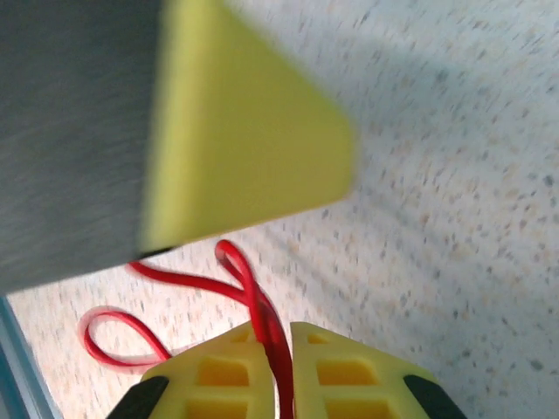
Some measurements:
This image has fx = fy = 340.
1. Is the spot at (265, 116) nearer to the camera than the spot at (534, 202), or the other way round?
The spot at (265, 116)
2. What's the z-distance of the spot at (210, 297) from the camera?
183 millimeters
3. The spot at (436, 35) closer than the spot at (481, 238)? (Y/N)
N
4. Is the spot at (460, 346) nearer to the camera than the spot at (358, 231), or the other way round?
The spot at (460, 346)
